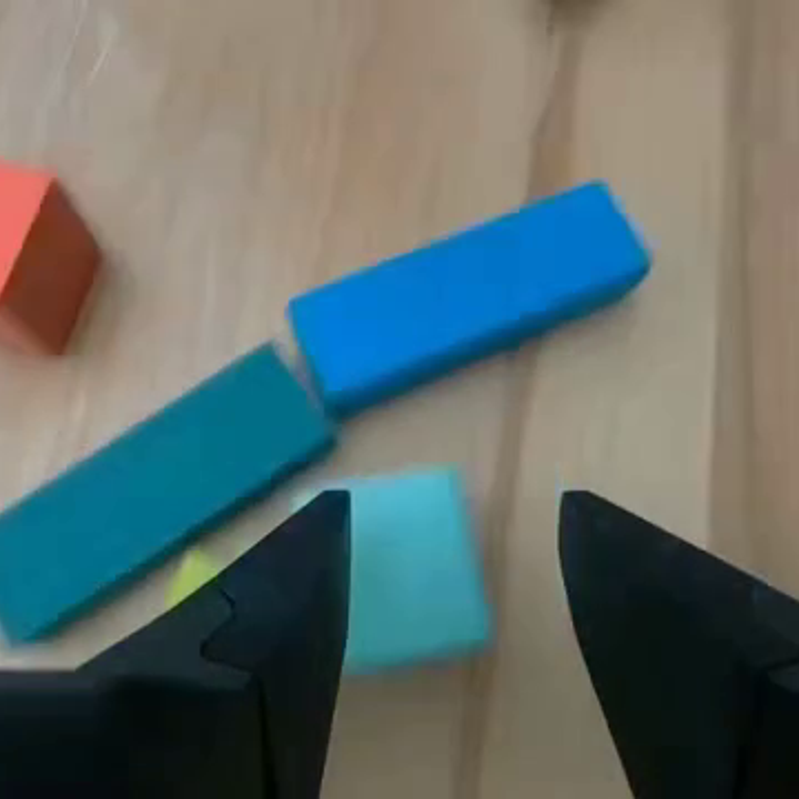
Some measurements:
Q1. Moving your eyes upward from the bottom of the picture, which do you hit first: the blue bar at <469, 294> or the dark teal bar at <140, 489>?
A1. the dark teal bar

Q2. Which way should the dark teal bar at <140, 489> be pushed to move it toward the nearest side edge of the photo, left or right?
A2. left

Q3. Right or left: which direction should I push the dark teal bar at <140, 489> to widen its gap from the photo's centre line?
A3. left

